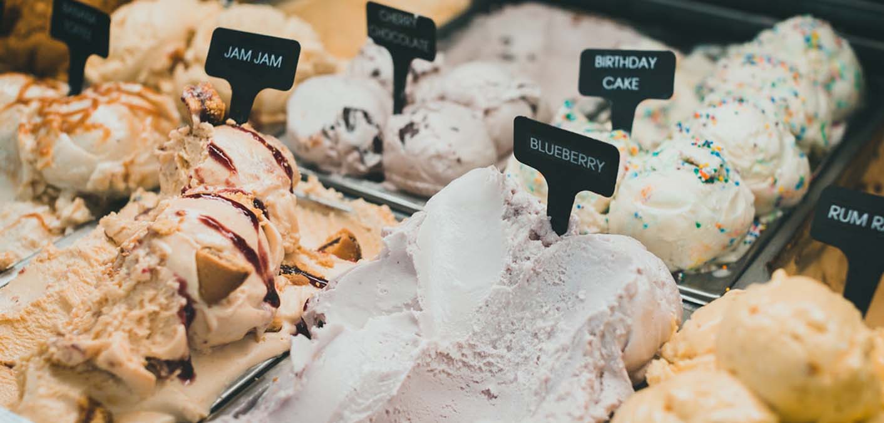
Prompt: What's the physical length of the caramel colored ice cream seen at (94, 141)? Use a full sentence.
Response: At its longest, the caramel colored ice cream seen at (94, 141) measures roughly 4.0 in.

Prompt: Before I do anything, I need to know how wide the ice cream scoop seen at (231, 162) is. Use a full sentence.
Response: To grasp the ice cream scoop seen at (231, 162), the gripper must open about 2.9 in.

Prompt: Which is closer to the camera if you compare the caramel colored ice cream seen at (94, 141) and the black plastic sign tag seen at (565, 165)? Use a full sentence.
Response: Depth-wise, of the caramel colored ice cream seen at (94, 141) and the black plastic sign tag seen at (565, 165), the nearer is the black plastic sign tag.

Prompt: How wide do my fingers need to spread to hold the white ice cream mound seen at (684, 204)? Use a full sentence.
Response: The span of the white ice cream mound seen at (684, 204) from edge to edge is 3.1 in.

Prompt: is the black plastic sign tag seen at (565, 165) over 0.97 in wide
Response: Yes.

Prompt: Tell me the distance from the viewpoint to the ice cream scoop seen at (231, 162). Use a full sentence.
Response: The ice cream scoop seen at (231, 162) sits 25.1 in from the camera.

